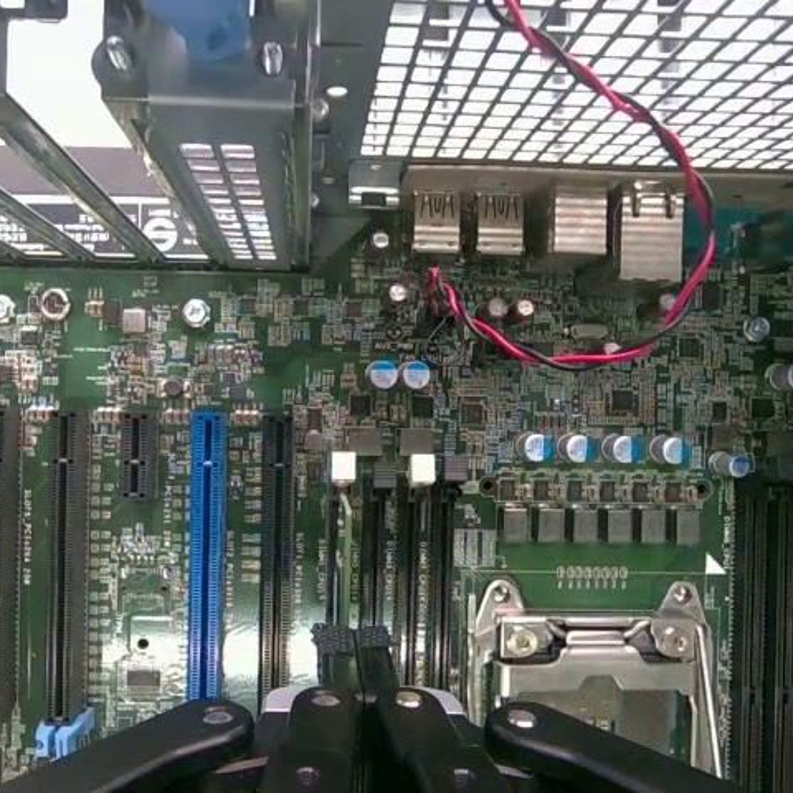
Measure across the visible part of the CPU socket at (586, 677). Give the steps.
Physical size: about 7.4 cm
Opposite edges: (471, 677), (714, 677)
Apparent size = 714 - 471 = 243 px
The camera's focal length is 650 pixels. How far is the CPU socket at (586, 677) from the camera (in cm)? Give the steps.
Depth = focal length * physical size / apparent size = 650 * 7.4 / 243 = 19.8 cm
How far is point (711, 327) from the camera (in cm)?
20.1
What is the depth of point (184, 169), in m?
0.112
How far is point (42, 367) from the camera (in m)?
0.195
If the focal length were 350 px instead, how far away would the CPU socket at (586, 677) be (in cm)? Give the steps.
Depth = focal length * physical size / apparent size = 350 * 7.4 / 243 = 10.7 cm
